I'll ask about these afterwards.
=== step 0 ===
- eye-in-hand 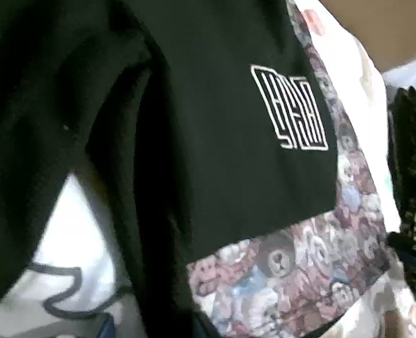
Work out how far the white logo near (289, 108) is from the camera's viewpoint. roughly 33 centimetres
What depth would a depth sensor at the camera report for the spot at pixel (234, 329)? roughly 21 centimetres
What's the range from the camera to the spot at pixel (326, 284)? roughly 29 centimetres
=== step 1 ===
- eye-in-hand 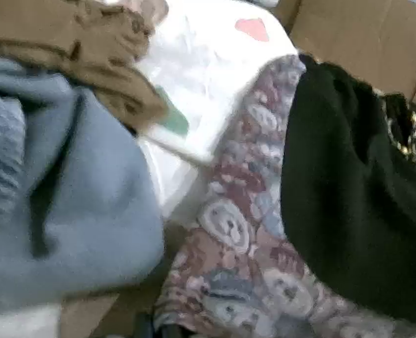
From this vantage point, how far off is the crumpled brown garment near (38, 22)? roughly 24 centimetres
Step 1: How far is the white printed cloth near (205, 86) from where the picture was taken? roughly 40 centimetres
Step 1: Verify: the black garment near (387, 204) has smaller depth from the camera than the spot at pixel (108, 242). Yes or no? no
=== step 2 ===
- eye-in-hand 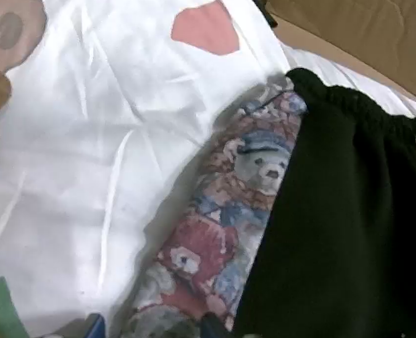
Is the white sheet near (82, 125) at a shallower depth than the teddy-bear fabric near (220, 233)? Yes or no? no
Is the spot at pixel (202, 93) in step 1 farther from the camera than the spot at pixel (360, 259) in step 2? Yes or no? yes
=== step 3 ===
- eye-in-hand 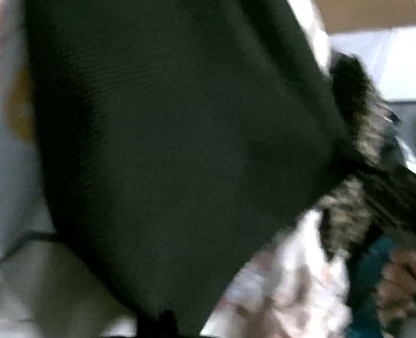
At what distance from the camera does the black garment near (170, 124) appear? roughly 18 centimetres
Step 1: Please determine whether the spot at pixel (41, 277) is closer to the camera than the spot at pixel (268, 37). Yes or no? yes
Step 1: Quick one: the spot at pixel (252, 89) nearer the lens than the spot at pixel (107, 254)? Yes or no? no
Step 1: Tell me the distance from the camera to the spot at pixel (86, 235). roughly 18 centimetres
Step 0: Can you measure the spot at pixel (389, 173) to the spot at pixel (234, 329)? roughly 44 centimetres
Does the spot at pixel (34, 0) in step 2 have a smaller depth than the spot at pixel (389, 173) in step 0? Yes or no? yes
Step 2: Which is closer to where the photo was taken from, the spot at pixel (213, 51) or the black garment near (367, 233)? the black garment near (367, 233)
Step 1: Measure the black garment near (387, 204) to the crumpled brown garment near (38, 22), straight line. roughly 34 centimetres
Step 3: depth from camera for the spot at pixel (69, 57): roughly 14 centimetres
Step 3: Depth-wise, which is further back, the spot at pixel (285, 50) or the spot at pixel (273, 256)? the spot at pixel (273, 256)
